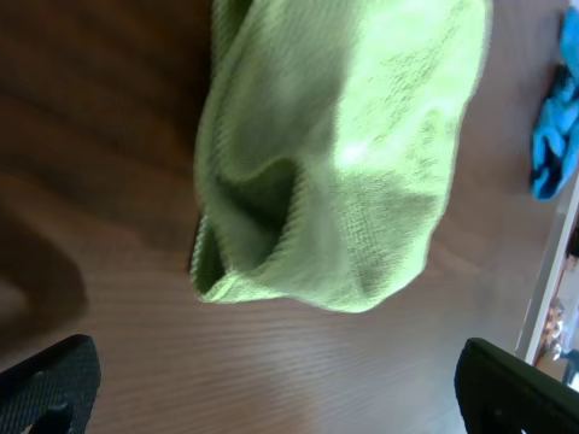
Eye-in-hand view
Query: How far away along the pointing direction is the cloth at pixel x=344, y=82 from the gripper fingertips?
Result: 0.051 meters
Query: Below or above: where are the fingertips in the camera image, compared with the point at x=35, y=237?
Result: below
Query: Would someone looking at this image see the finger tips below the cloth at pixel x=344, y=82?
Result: yes
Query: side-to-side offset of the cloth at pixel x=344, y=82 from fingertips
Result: right: 0.022 meters
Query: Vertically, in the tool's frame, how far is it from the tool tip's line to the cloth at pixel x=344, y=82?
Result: up: 0.057 meters
